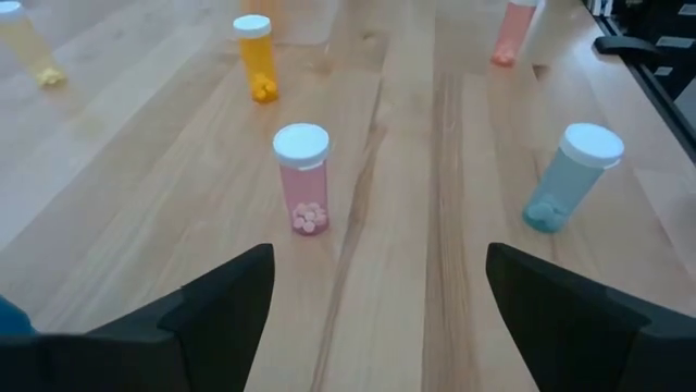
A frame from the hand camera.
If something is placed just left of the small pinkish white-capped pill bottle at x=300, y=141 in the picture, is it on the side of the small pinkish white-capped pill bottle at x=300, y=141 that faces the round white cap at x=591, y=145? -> no
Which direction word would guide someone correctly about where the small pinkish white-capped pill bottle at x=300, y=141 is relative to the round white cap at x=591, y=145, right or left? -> left
